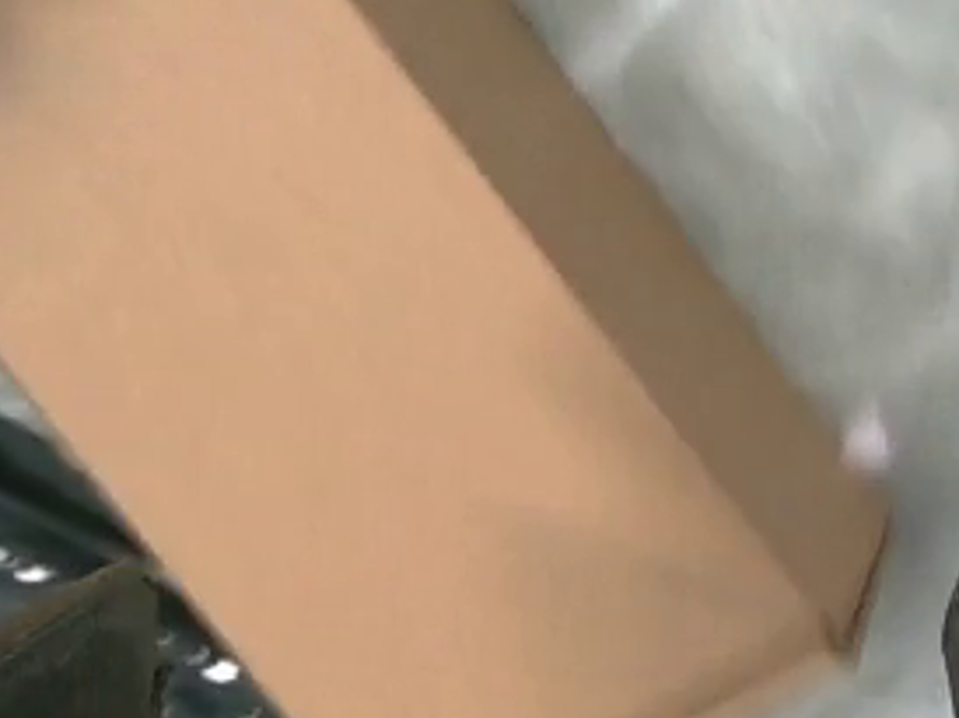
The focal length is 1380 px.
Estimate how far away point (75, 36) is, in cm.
20.8
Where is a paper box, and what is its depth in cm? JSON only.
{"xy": [334, 373], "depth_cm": 21.1}
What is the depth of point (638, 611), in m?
0.208
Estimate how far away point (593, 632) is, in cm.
21.1
